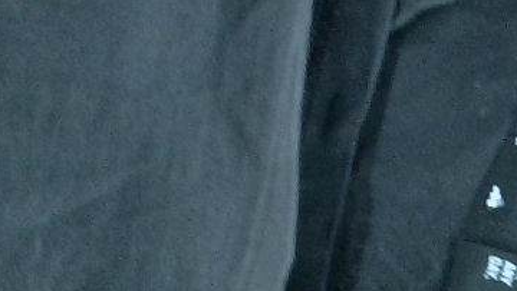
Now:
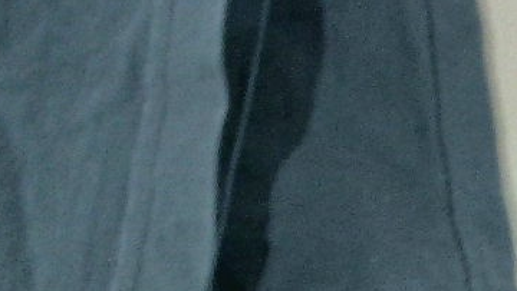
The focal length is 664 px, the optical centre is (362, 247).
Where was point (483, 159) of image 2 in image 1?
out of view
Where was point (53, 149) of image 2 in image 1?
out of view
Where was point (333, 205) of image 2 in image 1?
out of view
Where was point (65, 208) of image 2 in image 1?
out of view
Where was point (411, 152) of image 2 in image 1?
out of view
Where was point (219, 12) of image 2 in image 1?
out of view
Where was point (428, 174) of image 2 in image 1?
out of view
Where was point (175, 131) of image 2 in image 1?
out of view
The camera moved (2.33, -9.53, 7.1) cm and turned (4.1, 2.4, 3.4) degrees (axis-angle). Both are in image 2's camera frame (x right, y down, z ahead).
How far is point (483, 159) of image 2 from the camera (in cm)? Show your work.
In image 1: out of view, so can't triangulate
Depth by eye ≈ 17.0 cm
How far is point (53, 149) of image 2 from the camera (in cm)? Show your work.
In image 1: out of view, so can't triangulate
Depth by eye ≈ 16.9 cm
